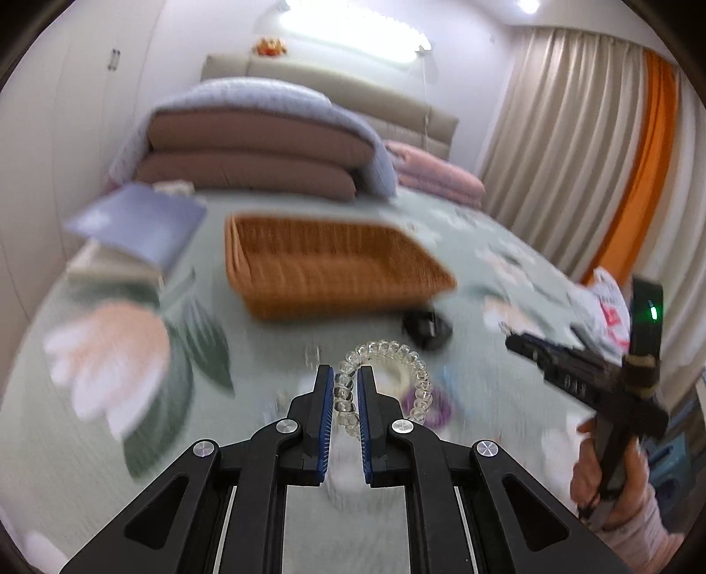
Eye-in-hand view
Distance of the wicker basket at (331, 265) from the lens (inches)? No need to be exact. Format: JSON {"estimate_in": 15}
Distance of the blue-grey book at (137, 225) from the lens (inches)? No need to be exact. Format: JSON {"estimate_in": 12}
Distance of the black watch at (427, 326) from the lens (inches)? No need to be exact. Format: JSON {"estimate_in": 12}
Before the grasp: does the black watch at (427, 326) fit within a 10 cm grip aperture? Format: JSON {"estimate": true}
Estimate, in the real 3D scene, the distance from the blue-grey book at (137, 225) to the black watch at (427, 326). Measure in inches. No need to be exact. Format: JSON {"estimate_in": 17}
